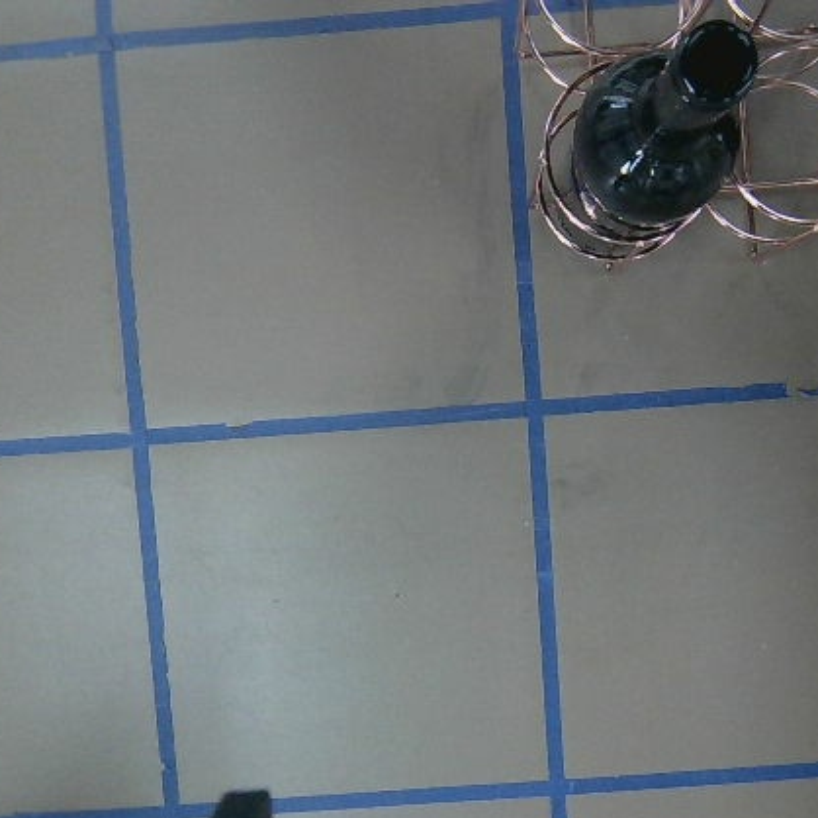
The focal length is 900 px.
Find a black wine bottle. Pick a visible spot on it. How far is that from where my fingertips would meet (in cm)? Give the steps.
Where the fingertips would meet: pixel (544, 803), depth ≈ 16.0 cm
Black wine bottle: pixel (656, 141), depth ≈ 36.0 cm
Forward = object depth - fingertip depth = 36.0 - 16.0 = 20.0 cm
Right of the fingertips ≈ 5.8 cm
Down from the fingertips ≈ -18.8 cm
Total distance = √(forward² + right² + down²) = √(20.0² + 5.8² + (-18.8)²) = 28.1 cm
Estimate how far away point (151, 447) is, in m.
0.557
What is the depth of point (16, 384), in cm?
55.5
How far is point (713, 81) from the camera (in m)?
0.293
